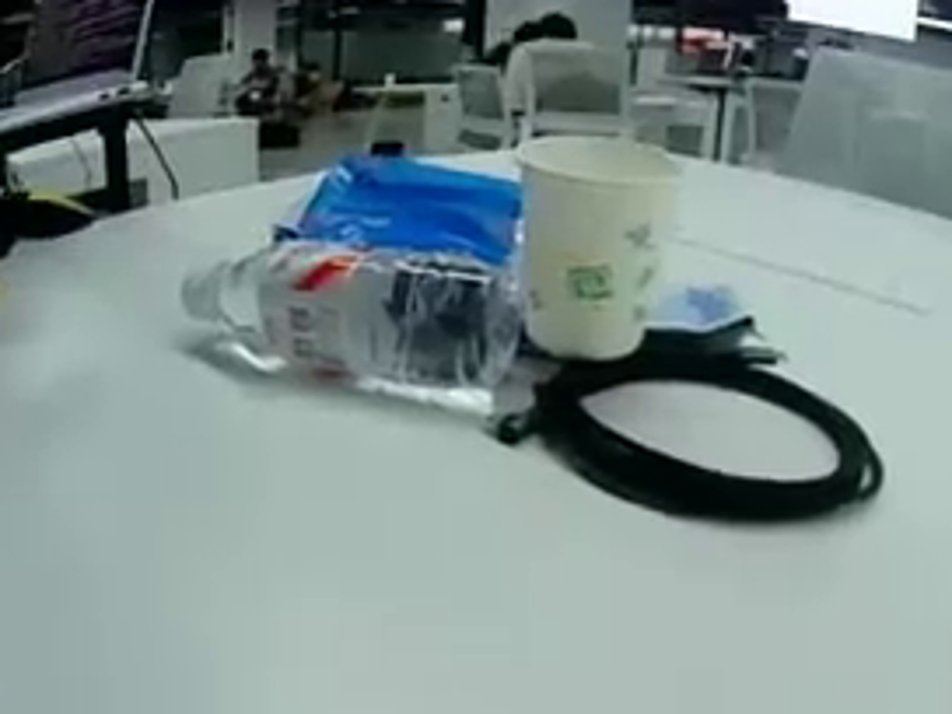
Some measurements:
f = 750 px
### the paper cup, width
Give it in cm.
about 5.7 cm

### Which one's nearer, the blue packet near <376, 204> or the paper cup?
the paper cup

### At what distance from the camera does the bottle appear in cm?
about 30.0 cm

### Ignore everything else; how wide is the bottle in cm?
about 5.5 cm

